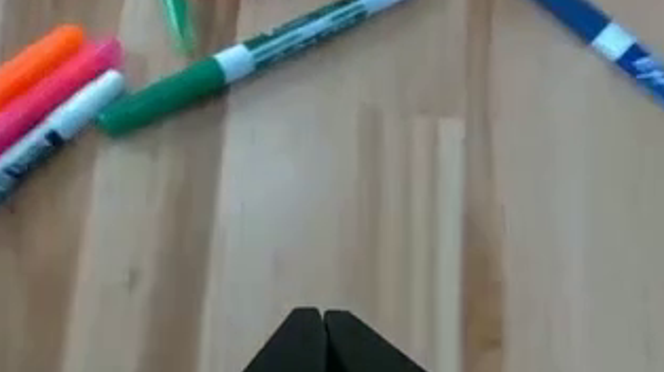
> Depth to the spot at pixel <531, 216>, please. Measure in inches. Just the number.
10
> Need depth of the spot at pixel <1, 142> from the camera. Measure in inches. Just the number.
9
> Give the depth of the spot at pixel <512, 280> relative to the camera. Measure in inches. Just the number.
10
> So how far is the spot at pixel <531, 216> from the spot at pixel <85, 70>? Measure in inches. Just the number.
7
